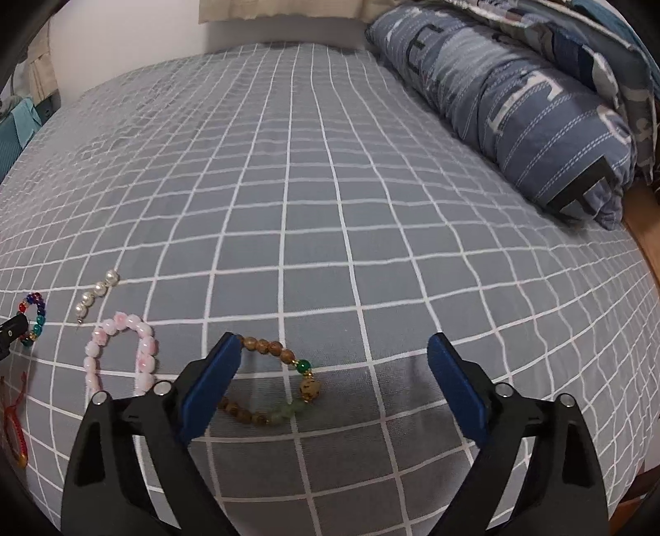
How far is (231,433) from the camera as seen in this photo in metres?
0.108

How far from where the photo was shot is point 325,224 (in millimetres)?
208

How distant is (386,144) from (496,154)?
0.679 feet

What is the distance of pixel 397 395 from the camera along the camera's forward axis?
0.133m

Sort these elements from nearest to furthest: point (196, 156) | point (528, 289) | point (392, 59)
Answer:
1. point (528, 289)
2. point (196, 156)
3. point (392, 59)

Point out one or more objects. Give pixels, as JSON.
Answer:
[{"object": "pearl strand", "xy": [96, 290]}, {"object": "pink bead bracelet", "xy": [123, 354]}]

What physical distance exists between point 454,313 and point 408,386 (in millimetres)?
63

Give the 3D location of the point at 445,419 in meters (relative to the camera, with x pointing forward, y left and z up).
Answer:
(0.126, -0.067, -0.093)

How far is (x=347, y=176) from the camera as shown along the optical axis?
261 millimetres

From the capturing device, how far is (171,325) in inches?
5.44

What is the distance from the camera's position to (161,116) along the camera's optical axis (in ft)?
1.167

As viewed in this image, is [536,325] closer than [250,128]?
Yes

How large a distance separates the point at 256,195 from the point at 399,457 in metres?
0.238

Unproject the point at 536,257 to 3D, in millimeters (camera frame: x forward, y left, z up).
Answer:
(209, -212, 12)

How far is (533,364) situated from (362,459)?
0.474 ft

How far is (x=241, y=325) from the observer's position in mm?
147

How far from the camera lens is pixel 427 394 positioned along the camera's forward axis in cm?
13.4

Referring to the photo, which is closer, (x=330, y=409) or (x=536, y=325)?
(x=330, y=409)
